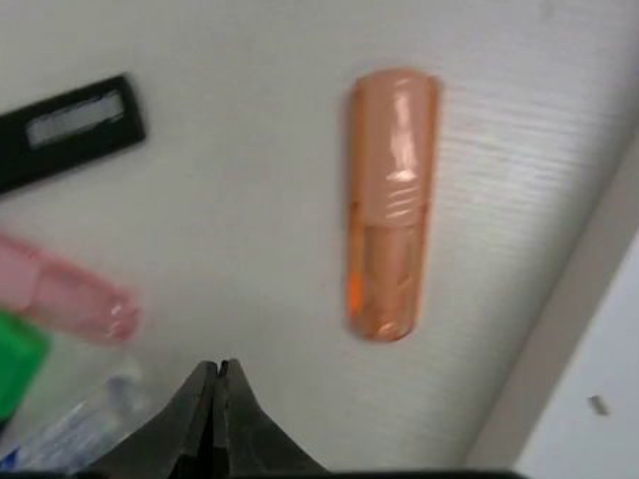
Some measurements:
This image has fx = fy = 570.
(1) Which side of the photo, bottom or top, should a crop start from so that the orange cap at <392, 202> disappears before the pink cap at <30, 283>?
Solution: top
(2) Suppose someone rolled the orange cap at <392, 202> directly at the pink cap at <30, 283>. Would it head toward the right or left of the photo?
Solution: left
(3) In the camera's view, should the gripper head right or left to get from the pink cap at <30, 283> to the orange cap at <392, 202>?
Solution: right
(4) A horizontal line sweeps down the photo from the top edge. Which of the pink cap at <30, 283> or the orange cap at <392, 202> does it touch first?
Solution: the orange cap
